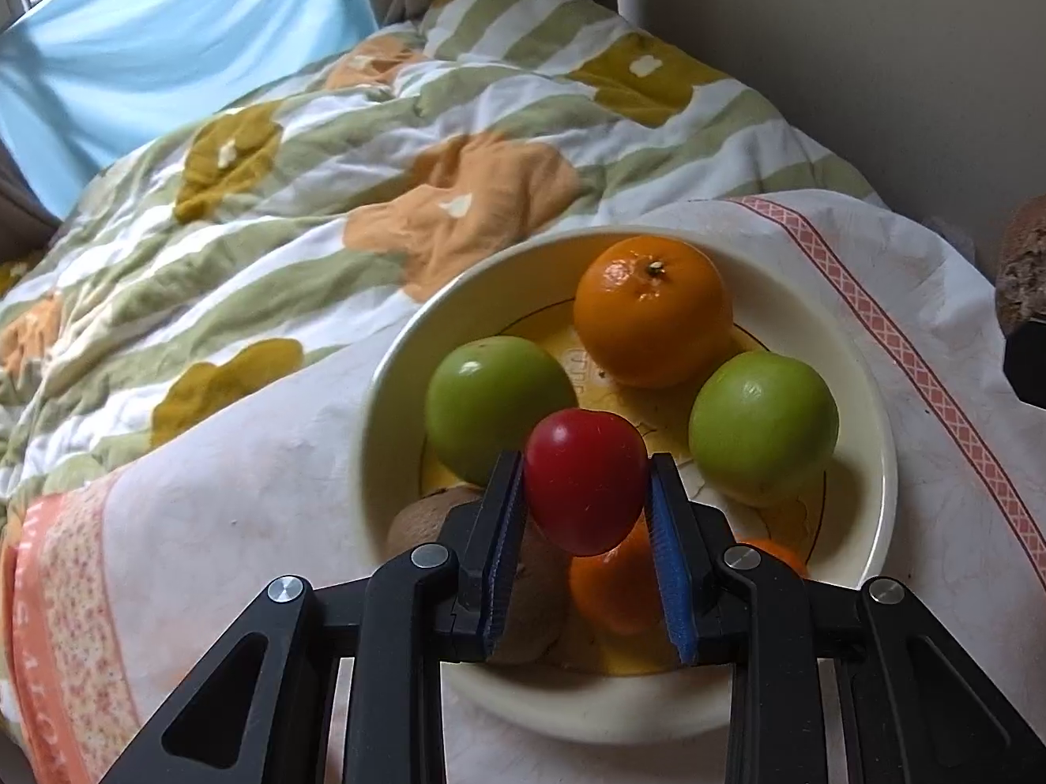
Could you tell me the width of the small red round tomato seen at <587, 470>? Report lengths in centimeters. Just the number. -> 2.7
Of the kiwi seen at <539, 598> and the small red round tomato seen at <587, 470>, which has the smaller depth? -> small red round tomato
